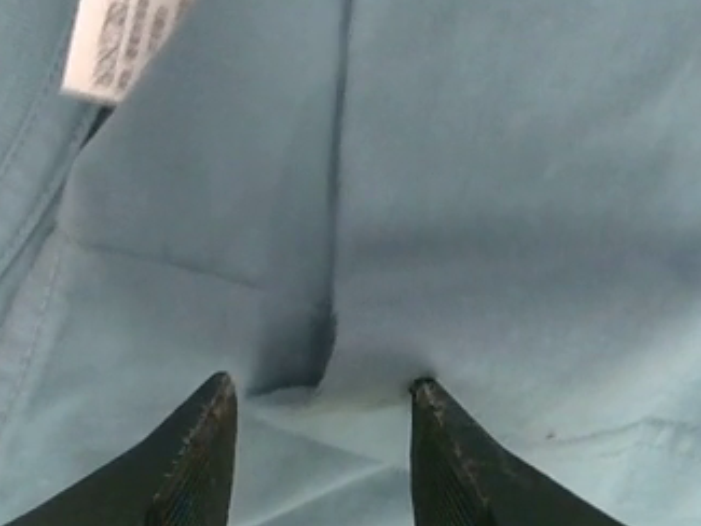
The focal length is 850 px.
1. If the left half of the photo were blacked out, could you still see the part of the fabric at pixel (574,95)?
yes
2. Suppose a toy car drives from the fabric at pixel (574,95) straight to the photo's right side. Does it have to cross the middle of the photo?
no
